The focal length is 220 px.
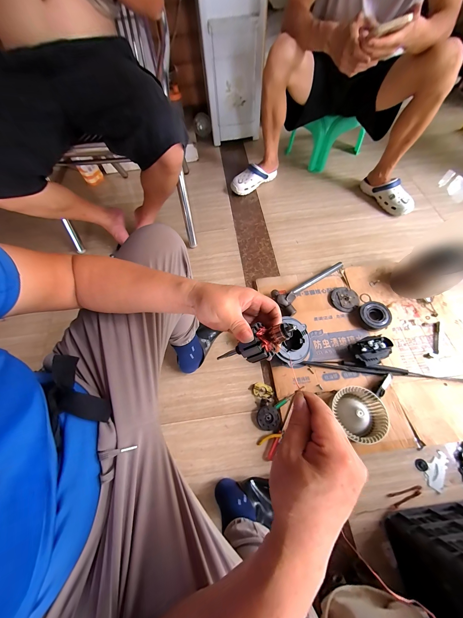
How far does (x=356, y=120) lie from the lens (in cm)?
109.5

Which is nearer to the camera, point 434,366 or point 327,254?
point 434,366

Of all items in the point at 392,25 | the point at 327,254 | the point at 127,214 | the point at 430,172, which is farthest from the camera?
the point at 430,172

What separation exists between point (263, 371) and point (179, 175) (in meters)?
0.723

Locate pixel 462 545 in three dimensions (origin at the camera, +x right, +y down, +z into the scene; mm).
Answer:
(461, 471, 435)

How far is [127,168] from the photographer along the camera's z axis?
124.6 cm

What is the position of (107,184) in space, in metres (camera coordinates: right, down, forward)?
(-0.726, -0.731, 1.273)

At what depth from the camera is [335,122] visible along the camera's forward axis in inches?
43.89

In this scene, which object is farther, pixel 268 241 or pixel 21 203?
pixel 268 241

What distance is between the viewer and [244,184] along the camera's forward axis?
45.44 inches

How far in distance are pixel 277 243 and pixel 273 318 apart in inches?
31.86

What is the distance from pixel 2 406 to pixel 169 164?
69.7cm

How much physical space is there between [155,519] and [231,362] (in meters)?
0.492

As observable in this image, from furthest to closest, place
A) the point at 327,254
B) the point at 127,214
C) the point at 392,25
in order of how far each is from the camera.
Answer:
1. the point at 127,214
2. the point at 327,254
3. the point at 392,25

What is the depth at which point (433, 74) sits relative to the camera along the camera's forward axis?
0.730 m

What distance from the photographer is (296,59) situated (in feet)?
2.683

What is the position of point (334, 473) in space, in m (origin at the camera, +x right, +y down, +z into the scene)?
(0.083, 0.133, 0.175)

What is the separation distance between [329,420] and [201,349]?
54.8cm

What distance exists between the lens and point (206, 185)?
1233 mm

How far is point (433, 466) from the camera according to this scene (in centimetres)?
61.7

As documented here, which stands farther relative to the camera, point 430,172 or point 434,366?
point 430,172

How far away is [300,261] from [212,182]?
713 mm

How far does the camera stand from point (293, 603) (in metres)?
0.163
